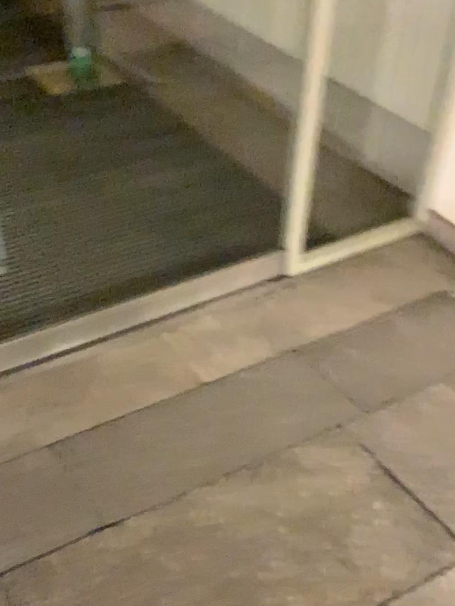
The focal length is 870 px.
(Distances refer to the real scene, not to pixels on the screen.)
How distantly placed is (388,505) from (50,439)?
989mm

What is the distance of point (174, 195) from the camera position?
12.2ft

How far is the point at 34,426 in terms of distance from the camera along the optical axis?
2.56 meters

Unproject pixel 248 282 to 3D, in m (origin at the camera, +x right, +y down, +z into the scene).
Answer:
(0.08, -0.07, 3.21)

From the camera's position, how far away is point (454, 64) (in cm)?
309

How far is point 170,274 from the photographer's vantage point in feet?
10.7

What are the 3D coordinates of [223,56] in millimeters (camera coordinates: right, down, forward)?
(-20, -1283, 4645)

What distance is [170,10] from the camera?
16.1 ft

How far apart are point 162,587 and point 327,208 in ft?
6.53

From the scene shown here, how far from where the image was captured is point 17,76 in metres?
4.67

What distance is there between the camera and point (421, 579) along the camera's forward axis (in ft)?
7.13

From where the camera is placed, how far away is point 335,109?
3941 mm

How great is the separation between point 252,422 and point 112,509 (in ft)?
1.73

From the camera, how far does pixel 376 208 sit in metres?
3.72

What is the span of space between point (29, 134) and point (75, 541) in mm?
2433

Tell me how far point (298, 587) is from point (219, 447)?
525 mm

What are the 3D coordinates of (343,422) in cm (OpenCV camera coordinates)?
(35, 37, 263)
